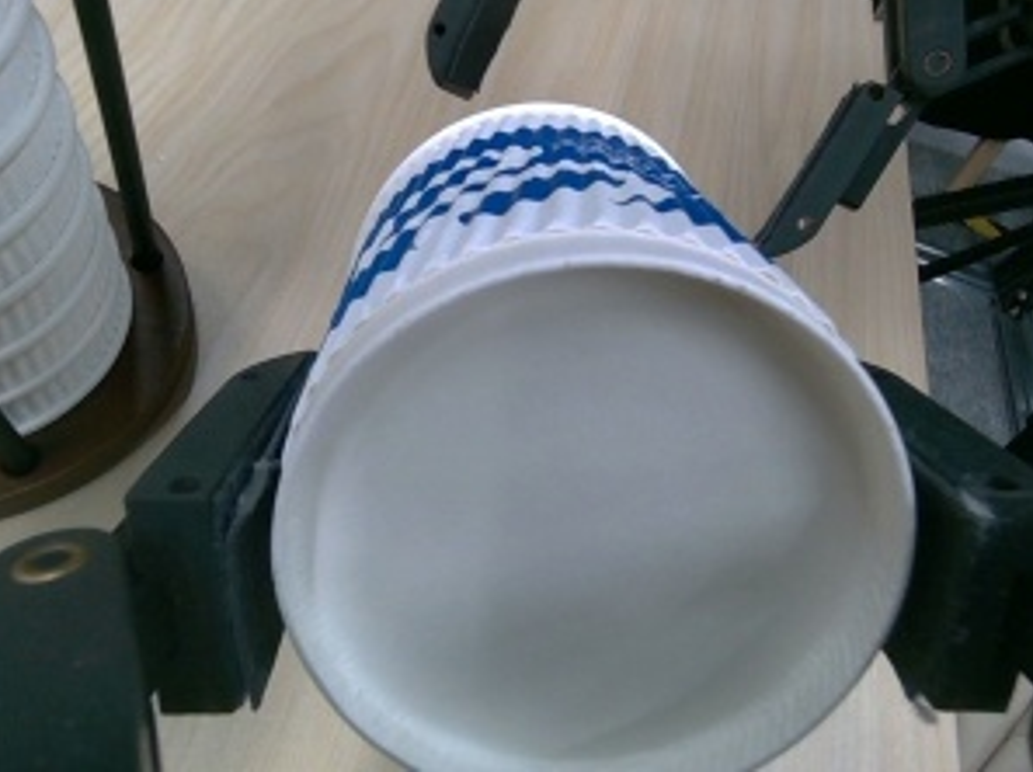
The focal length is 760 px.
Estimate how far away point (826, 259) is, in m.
0.302
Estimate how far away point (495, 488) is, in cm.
7.1
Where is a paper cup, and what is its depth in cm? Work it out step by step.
Location: (593, 519)
Opposite edges: (291, 432), (900, 444)
Size in the image = sqrt((900 - 291)**2 + (444 - 432)**2) = 609 px
True size ~ 5.5 cm
Distance from the camera = focal length * true size / size in the image = 760 * 5.5 / 609 = 6.9 cm
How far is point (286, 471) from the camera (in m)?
0.067
